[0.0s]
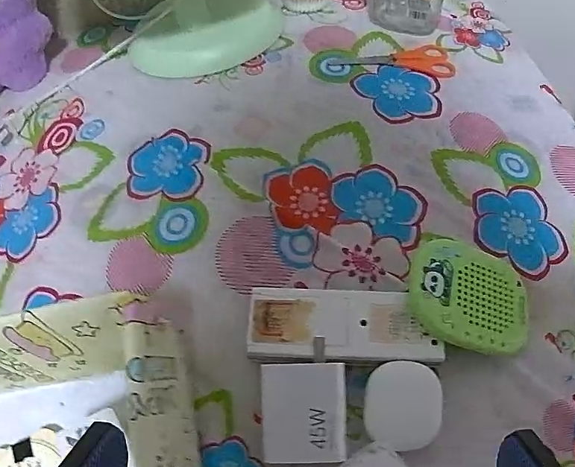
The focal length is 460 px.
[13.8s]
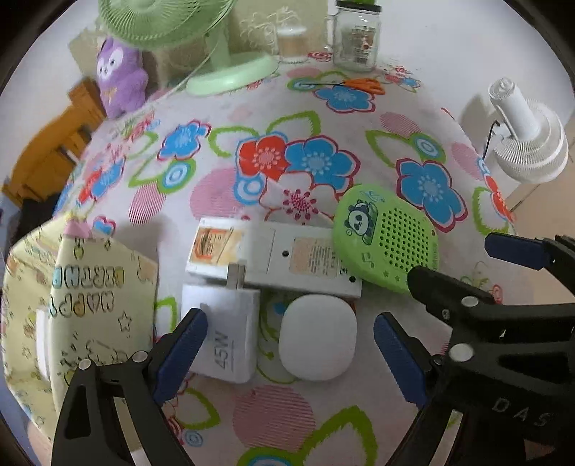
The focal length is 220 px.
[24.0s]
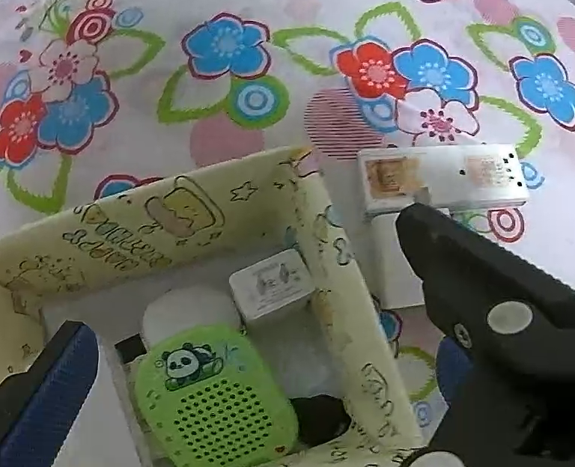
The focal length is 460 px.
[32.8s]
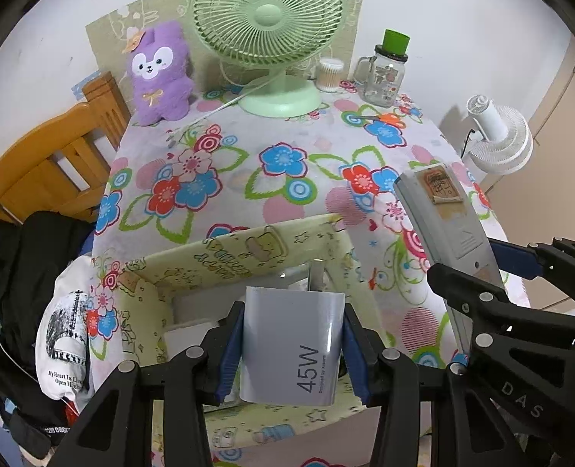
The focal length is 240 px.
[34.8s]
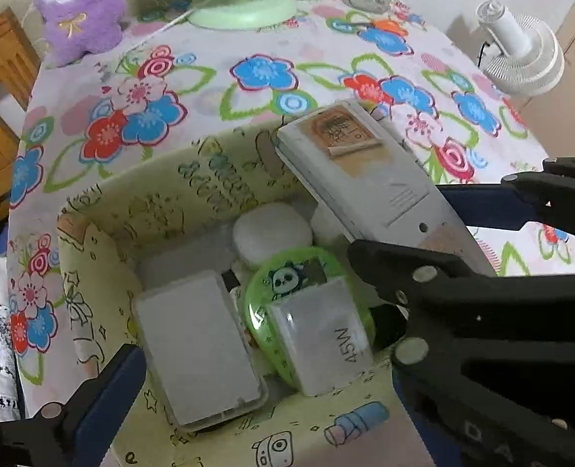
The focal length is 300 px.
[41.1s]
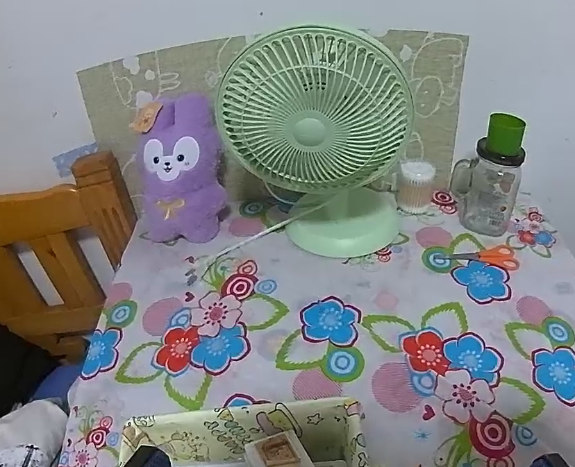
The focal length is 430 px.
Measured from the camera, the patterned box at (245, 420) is 32 cm away.
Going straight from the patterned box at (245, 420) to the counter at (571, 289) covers 49 cm.
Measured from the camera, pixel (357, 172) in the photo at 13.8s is 19 cm away.
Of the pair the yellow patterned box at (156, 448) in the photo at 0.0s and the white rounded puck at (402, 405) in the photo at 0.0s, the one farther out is the white rounded puck.
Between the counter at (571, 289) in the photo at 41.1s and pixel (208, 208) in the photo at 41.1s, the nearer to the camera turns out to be the counter at (571, 289) in the photo at 41.1s.
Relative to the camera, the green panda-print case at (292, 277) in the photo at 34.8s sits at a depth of 18 cm.
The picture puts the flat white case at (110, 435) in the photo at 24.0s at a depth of 21 cm.
